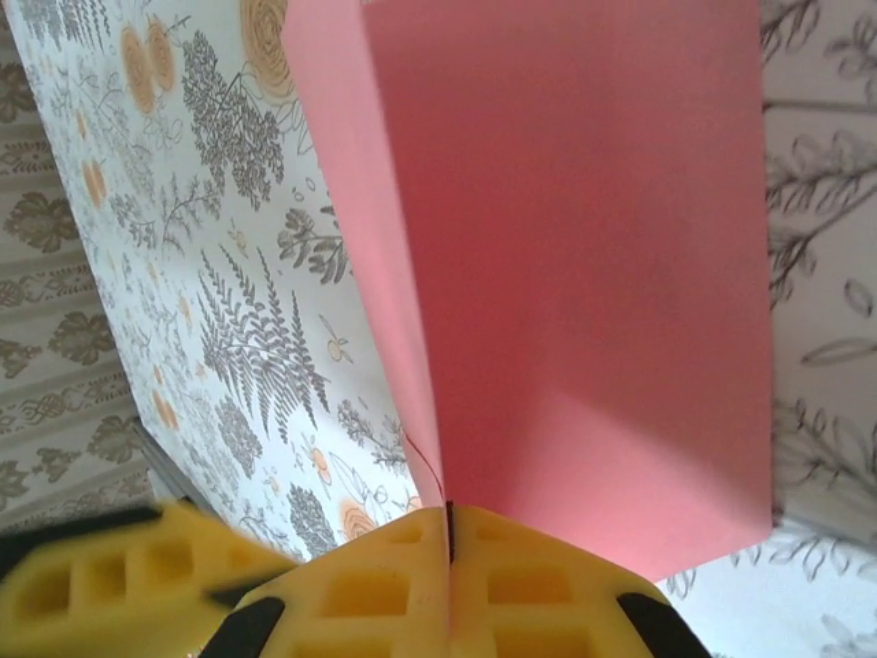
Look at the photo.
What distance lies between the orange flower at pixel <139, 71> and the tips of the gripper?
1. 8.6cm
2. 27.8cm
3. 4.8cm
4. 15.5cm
2
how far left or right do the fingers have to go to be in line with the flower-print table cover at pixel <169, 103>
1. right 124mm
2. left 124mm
2
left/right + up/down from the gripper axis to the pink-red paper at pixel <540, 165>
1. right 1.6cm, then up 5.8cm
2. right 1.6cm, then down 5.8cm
1
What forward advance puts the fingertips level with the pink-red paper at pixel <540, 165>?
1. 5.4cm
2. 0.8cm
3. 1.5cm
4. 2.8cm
4
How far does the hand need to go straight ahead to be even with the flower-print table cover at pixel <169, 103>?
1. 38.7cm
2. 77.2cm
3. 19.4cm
3
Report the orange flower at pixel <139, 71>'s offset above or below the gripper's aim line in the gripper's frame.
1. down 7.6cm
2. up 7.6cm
2
